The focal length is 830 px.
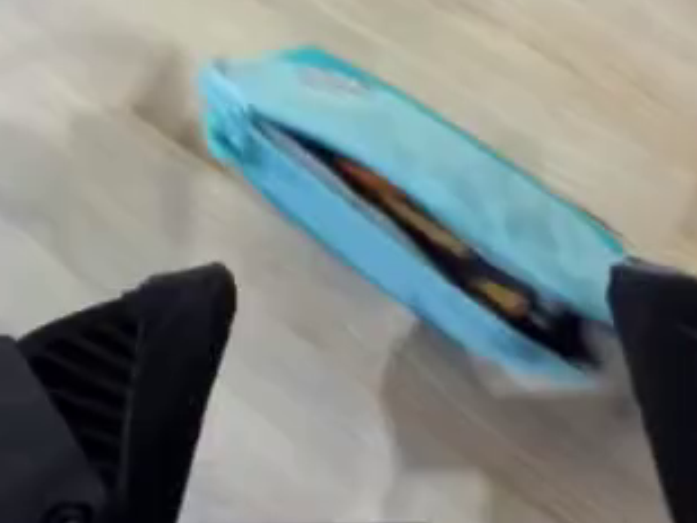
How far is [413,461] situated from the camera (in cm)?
41.7

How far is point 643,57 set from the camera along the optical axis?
0.41 m

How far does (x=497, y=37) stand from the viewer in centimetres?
42.6

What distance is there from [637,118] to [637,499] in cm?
18.7

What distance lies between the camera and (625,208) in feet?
1.32

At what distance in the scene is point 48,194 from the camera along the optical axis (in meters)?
0.48

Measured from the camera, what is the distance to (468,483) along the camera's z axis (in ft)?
1.34

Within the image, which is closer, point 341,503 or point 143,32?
point 341,503

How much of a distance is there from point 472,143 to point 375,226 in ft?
0.18

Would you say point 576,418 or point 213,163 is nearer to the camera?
point 576,418

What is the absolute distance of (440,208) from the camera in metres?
0.33

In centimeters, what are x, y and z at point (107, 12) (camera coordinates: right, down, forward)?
(-13.9, -14.5, 48.5)

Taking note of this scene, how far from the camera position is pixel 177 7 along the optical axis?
1.556ft

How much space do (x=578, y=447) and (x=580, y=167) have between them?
0.455ft

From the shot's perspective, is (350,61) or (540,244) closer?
(540,244)

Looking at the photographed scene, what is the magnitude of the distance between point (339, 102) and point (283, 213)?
97mm

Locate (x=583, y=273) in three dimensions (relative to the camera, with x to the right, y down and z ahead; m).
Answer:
(0.094, 0.005, 0.323)

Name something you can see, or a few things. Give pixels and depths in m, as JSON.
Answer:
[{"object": "bag", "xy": [407, 217], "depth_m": 0.355}]
